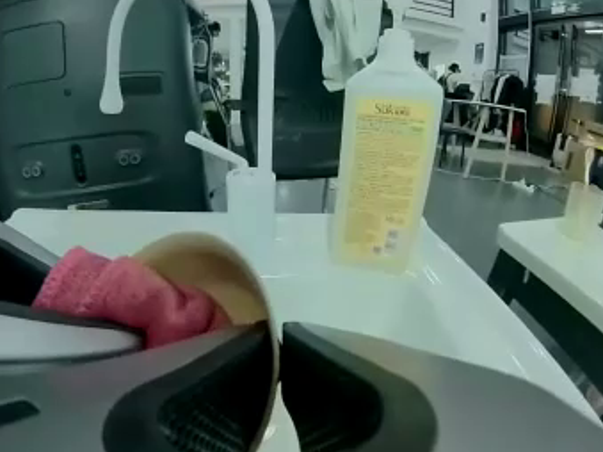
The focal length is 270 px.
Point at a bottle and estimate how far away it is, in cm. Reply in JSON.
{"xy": [390, 120], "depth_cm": 24.2}
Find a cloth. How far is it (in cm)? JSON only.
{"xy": [347, 9], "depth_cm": 59.9}
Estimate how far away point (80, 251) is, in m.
0.102
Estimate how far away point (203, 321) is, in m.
0.127
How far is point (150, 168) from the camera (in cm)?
59.6
